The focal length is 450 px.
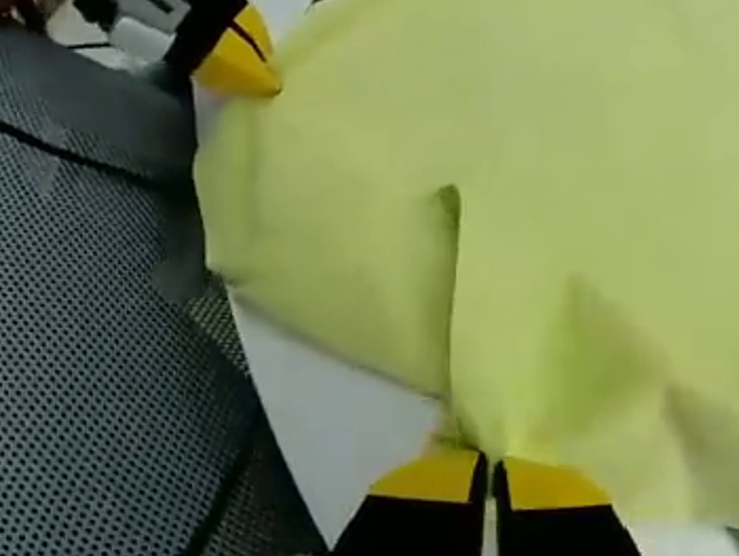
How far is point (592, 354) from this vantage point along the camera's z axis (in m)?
0.121

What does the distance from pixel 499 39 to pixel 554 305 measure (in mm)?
135

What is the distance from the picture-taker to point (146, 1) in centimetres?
15.6

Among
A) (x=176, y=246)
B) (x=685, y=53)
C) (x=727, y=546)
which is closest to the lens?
(x=727, y=546)

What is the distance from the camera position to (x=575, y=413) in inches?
4.54

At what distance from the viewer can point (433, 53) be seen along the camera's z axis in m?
0.196

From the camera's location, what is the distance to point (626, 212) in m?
0.136

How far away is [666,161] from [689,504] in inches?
4.89

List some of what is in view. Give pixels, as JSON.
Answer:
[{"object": "grey mesh chair", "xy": [55, 421]}]

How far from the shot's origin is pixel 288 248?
17.7 cm

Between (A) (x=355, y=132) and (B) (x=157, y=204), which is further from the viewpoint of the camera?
(B) (x=157, y=204)

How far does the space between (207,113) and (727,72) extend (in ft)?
0.944

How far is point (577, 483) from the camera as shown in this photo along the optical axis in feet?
0.270

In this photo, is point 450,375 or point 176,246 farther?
point 176,246

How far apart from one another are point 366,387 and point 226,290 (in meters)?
0.082

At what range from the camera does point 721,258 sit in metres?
0.117

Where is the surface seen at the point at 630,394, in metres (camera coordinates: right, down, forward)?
(0.073, 0.035, 0.110)

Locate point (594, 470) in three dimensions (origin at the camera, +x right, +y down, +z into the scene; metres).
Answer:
(0.061, 0.057, 0.107)
